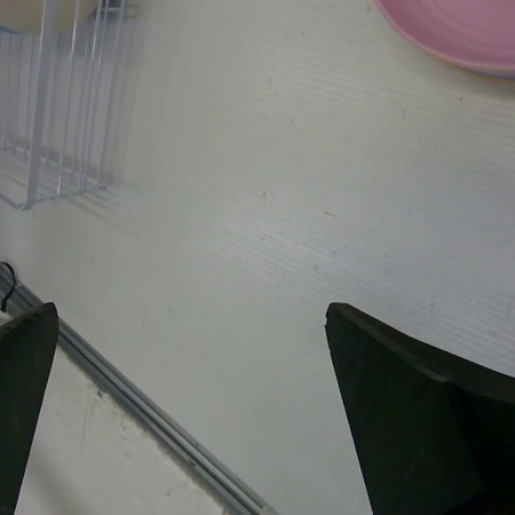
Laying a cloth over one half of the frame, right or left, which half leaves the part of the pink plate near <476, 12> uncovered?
left
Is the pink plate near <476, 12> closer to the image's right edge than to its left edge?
yes
